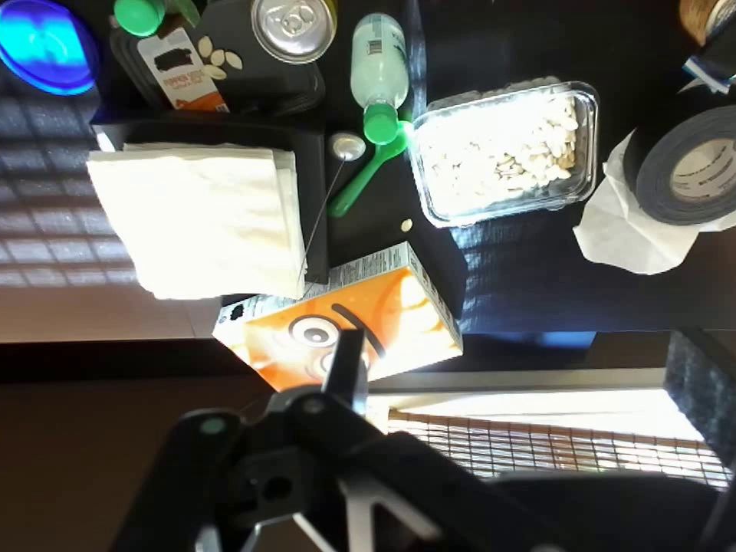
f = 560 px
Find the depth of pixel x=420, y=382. I'd estimate 58.8in.
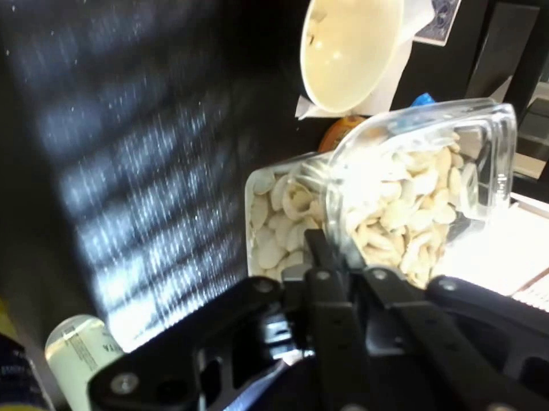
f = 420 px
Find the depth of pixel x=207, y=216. I'd estimate 15.1in.
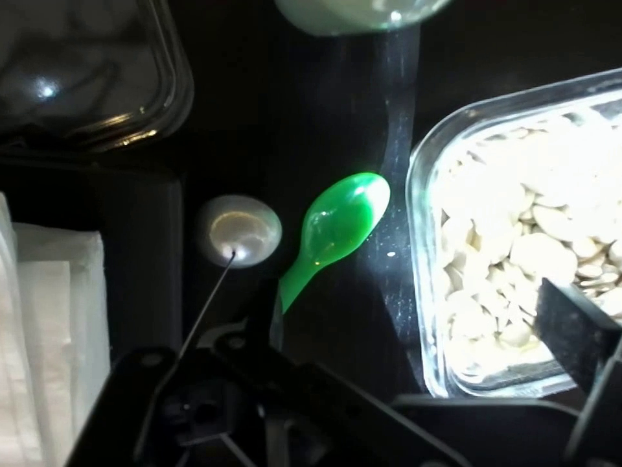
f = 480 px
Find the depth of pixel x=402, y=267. I'd estimate 10.4in.
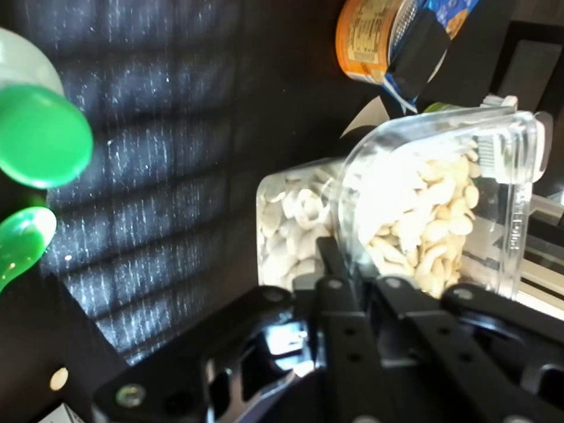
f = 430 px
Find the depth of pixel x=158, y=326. I'd estimate 15.2in.
